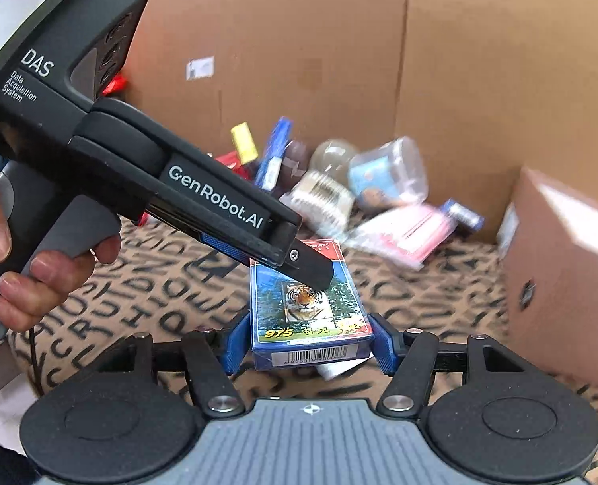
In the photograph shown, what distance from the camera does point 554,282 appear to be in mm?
155

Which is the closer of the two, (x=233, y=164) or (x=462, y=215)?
(x=462, y=215)

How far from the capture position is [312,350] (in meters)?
0.114

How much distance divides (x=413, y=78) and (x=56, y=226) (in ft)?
1.448

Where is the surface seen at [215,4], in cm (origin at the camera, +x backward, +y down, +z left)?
(-43.1, -46.8, 17.2)

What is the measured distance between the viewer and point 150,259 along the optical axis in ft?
0.997

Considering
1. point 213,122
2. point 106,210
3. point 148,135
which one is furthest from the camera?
point 213,122

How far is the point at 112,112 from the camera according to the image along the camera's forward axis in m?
0.069

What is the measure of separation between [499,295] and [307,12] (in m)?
0.496

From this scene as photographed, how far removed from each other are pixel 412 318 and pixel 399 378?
0.196 metres

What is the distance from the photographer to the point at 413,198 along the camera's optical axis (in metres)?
0.367

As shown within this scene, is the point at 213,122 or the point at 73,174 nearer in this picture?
the point at 73,174

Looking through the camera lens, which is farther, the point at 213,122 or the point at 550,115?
the point at 213,122

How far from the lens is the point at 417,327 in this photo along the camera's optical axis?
236 millimetres

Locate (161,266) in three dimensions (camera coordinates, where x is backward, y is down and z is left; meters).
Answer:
(-0.295, 0.025, 0.147)

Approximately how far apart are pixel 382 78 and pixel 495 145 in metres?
0.193

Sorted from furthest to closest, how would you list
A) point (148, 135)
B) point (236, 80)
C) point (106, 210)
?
point (236, 80) → point (106, 210) → point (148, 135)

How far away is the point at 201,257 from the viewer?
317 millimetres

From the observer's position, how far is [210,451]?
0.042 metres

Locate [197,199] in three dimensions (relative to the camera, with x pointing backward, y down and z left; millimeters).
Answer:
(-83, -13, 30)

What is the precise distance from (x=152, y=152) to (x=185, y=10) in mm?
647

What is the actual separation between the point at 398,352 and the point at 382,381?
11.4cm

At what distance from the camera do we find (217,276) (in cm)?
28.9
